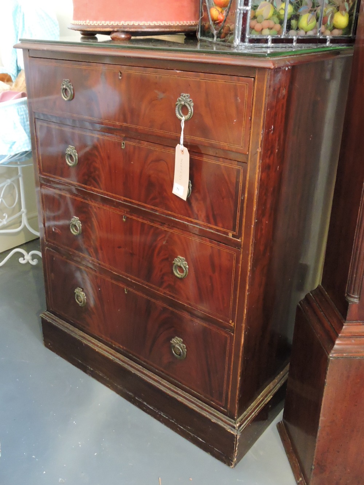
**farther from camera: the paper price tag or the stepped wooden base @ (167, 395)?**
The stepped wooden base.

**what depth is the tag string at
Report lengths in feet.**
5.2 feet.

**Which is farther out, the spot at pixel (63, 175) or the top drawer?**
The spot at pixel (63, 175).

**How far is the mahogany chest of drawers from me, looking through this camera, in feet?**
5.7 feet.

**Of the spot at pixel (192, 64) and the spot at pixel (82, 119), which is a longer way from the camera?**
The spot at pixel (82, 119).

